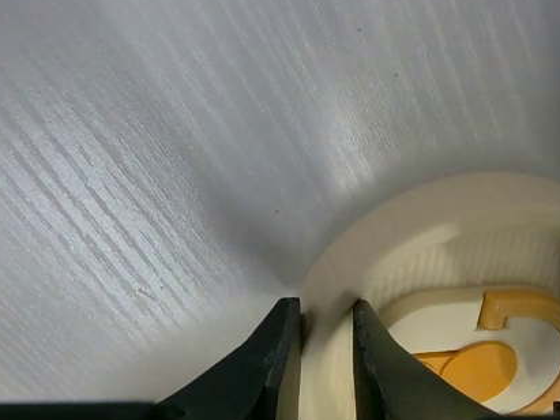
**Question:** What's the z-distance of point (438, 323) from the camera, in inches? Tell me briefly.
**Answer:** Measured from the camera, point (438, 323) is 5.5 in away.

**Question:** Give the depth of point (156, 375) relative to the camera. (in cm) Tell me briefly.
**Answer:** Relative to the camera, point (156, 375) sits at a depth of 16.2 cm.

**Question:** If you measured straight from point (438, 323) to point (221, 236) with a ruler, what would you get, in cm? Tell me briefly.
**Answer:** The real-world distance between point (438, 323) and point (221, 236) is approximately 6.3 cm.

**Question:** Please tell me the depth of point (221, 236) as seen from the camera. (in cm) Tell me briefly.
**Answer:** Along the camera's viewing axis, point (221, 236) is 14.3 cm out.

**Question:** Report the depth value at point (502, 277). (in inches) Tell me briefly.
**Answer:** Point (502, 277) has a depth from the camera of 5.5 in.

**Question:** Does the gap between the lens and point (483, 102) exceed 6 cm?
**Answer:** yes

